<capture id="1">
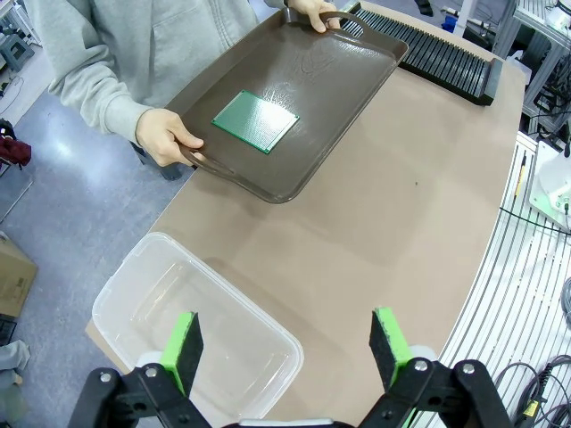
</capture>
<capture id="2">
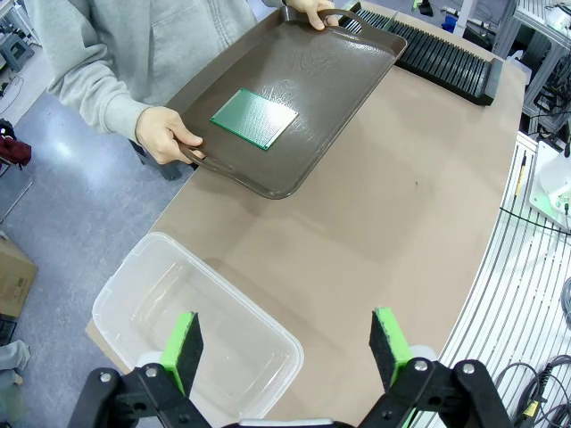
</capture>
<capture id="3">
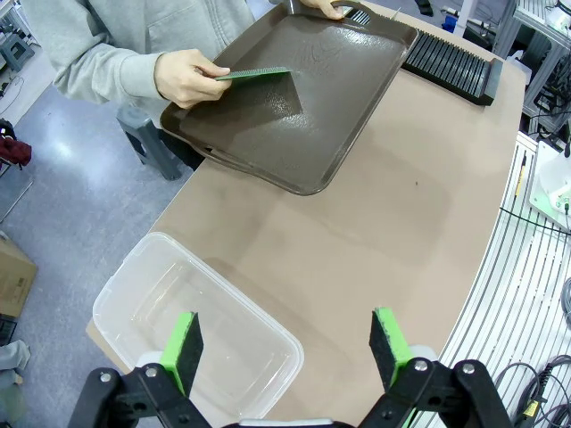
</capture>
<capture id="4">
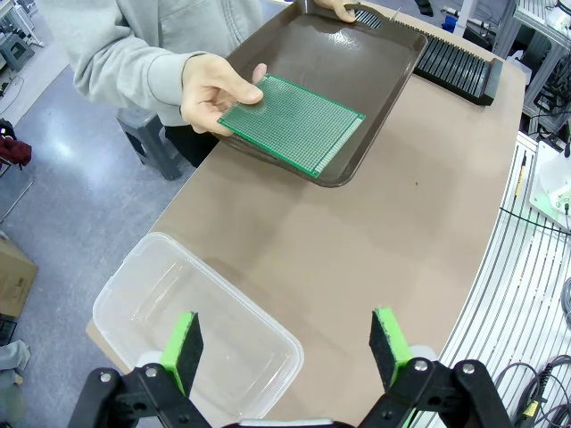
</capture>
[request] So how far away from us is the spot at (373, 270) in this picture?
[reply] 55.0 centimeters.
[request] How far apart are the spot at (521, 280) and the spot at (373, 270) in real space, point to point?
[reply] 43.7 centimeters.
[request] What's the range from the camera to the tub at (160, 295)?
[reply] 56.6 centimeters.
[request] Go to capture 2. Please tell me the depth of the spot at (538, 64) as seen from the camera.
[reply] 151.9 centimeters.
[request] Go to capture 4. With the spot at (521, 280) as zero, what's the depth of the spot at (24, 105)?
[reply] 149.1 centimeters.
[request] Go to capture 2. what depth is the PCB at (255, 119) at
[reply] 49.6 centimeters.
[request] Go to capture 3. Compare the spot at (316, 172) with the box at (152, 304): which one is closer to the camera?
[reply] The spot at (316, 172).
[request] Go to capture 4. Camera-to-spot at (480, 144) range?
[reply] 62.5 centimeters.
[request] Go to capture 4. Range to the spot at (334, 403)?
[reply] 47.1 centimeters.
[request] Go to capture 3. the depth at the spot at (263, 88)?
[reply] 50.1 centimeters.
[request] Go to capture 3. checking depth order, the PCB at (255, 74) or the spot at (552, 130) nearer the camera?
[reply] The PCB at (255, 74).
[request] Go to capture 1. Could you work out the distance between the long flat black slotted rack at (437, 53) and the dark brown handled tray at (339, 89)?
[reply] 43.9 centimeters.
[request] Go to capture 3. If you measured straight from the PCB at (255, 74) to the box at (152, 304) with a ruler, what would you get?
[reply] 44.8 centimeters.
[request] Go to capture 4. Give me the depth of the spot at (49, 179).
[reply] 178.8 centimeters.
